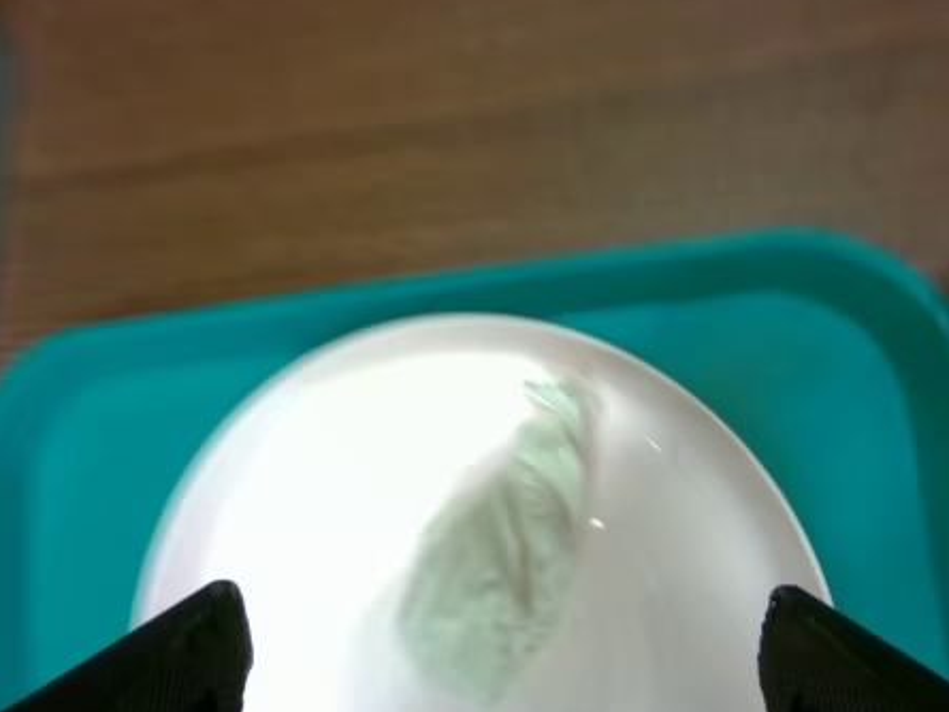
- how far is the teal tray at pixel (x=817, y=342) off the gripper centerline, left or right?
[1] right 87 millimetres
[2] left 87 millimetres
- 1
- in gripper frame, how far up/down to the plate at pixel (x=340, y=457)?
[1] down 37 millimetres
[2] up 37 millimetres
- 1
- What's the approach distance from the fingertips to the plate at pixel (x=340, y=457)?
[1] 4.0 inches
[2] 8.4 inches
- 1
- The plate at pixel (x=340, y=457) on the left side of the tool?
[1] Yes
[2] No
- 1
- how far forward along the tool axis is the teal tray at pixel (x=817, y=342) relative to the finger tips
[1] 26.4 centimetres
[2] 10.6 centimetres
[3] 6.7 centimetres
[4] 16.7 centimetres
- 2
